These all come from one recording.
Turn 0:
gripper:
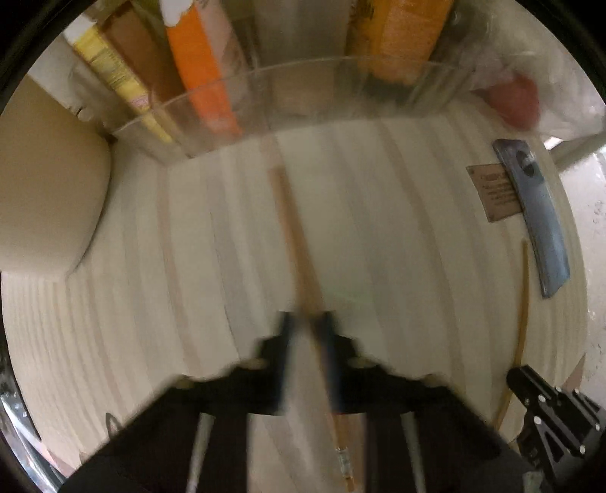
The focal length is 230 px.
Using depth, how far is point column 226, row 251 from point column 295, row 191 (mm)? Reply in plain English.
approx 56 mm
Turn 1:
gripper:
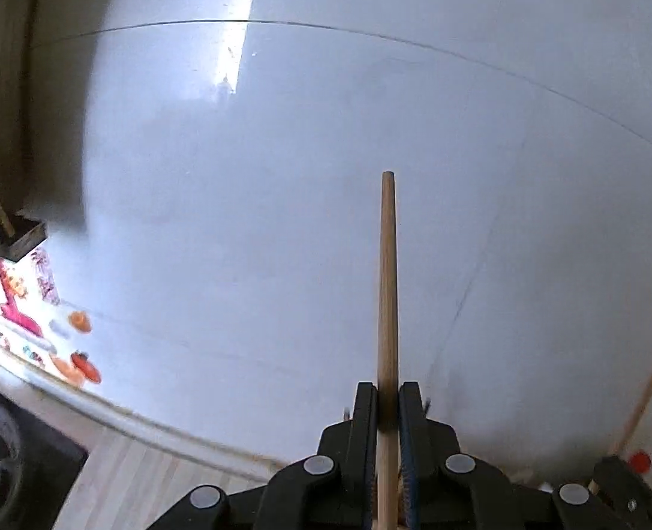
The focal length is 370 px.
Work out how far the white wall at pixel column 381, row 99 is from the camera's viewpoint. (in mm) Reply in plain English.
It's roughly 240 mm from the lens.
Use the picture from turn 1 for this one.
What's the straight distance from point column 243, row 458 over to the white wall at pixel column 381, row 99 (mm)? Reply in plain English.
441 mm
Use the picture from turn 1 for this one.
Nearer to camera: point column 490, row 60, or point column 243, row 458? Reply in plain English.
Point column 490, row 60 is nearer the lens.
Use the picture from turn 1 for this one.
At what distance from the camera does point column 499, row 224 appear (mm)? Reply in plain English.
Maybe 264 mm.
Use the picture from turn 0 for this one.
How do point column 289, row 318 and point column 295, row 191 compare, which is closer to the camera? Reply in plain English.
It's point column 289, row 318.
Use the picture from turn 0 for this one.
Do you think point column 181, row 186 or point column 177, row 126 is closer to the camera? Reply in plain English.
It's point column 177, row 126.
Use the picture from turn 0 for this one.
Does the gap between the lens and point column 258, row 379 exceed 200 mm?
no
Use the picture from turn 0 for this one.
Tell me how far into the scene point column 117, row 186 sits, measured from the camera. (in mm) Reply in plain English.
145 mm or so.
